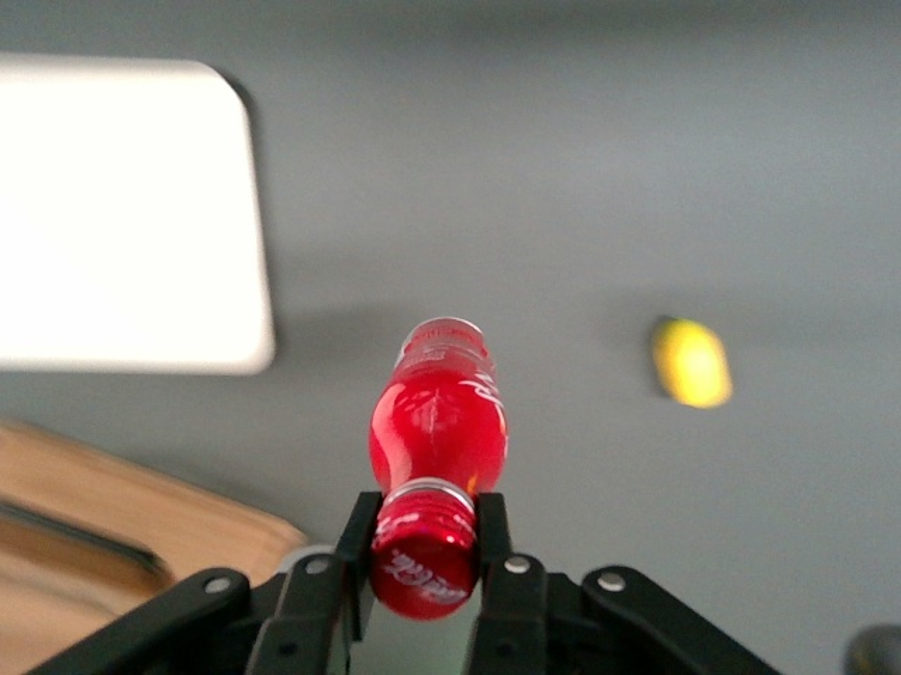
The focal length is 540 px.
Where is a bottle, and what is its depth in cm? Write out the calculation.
Position in the image: (439, 425)
Edge pixels: (373, 468), (501, 468)
Size in pixels = 501 - 373 = 128 px
True size ≈ 4.1 cm
Depth = focal length * true size / size in pixels = 540 * 4.1 / 128 = 17.3 cm
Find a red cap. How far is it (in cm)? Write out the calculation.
Position in the image: (424, 575)
Edge pixels: (423, 478), (423, 619)
Size in pixels = 619 - 478 = 141 px
True size ≈ 3.2 cm
Depth = focal length * true size / size in pixels = 540 * 3.2 / 141 = 12.3 cm
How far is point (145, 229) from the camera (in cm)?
46.7
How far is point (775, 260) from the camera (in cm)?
47.5
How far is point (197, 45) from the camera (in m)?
0.417
